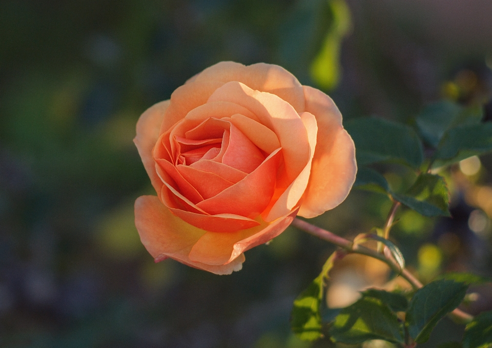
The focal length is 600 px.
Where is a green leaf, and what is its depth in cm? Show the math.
Pixel: (311, 306)
Edges: (301, 339), (333, 252)
Size in pixels = sqrt((333 - 301)^2 + (339 - 252)^2) = 93 px
True size ≈ 3.6 cm
Distance = focal length * true size / size in pixels = 600 * 3.6 / 93 = 23.2 cm
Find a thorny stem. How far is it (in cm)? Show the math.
Pixel: (372, 254)
Edges: (295, 218), (472, 315)
Size in pixels = sqrt((472 - 295)^2 + (315 - 218)^2) = 202 px
True size ≈ 7.6 cm
Distance = focal length * true size / size in pixels = 600 * 7.6 / 202 = 22.6 cm
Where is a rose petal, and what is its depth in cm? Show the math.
Pixel: (327, 158)
Edges: (325, 94), (328, 209)
Size in pixels = sqrt((328 - 325)^2 + (209 - 94)^2) = 115 px
True size ≈ 4.0 cm
Distance = focal length * true size / size in pixels = 600 * 4.0 / 115 = 20.9 cm
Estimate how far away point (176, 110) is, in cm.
22.2
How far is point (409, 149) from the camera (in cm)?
25.3
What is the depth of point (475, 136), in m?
0.241
